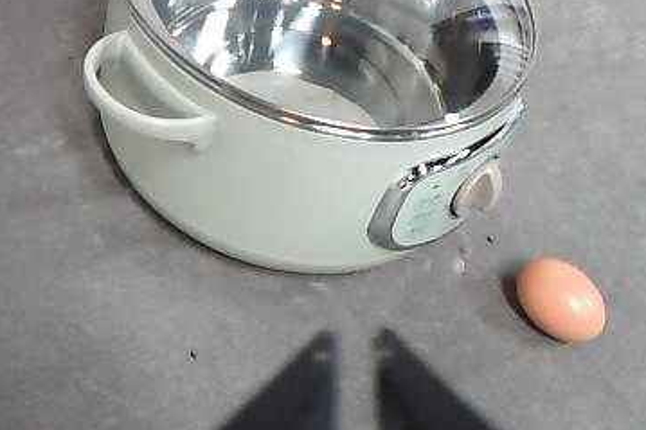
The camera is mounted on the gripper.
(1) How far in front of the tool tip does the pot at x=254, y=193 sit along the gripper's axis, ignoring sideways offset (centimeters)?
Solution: Close to 26.7 cm.
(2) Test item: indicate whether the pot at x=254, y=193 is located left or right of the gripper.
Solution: Left for the pot at x=254, y=193.
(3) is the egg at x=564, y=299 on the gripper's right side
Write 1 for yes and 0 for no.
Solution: 1
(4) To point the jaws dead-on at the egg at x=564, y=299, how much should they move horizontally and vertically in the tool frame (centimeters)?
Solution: Move 12.3 cm right and 15.7 cm down.
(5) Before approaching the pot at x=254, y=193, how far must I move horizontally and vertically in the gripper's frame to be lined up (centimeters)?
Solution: It's 5.0 cm left and 7.2 cm down in the gripper's frame.
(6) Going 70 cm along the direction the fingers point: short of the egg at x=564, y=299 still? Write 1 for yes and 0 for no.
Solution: 0
